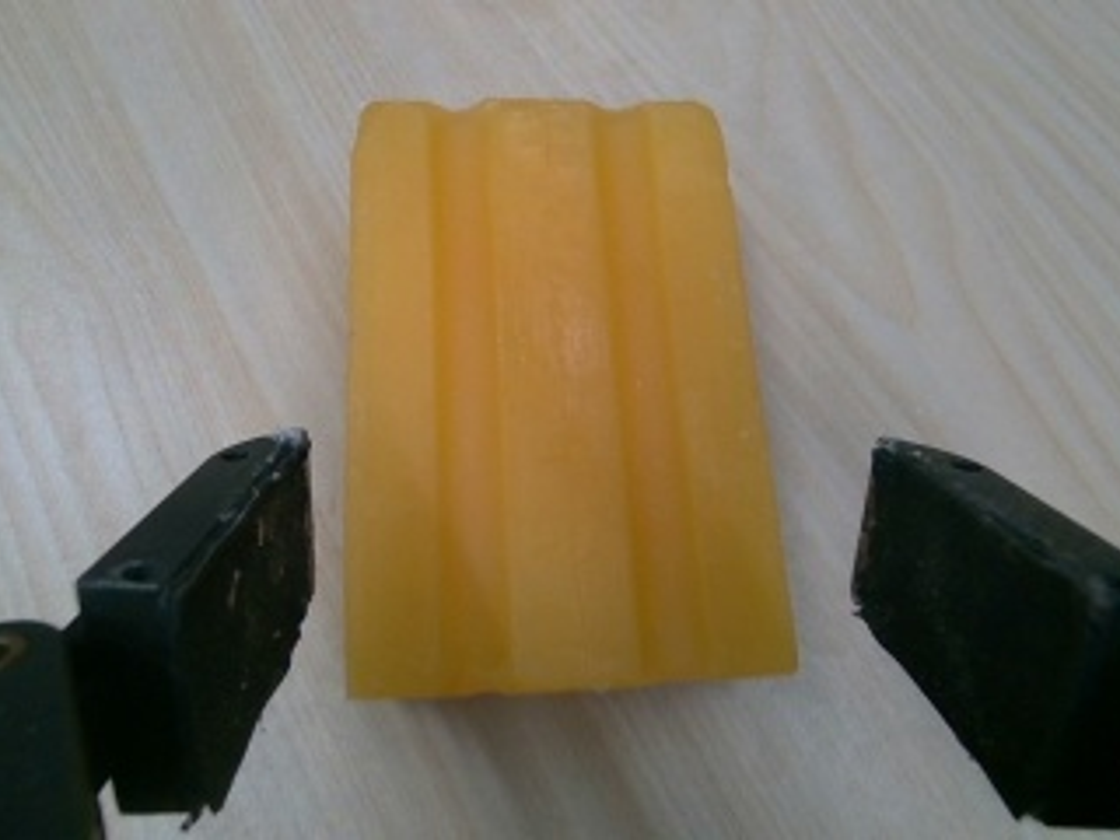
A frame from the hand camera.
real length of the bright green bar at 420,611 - not in this picture
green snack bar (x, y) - no green snack bar in this image
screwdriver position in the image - can't see any screwdriver
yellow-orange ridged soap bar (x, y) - 565,397
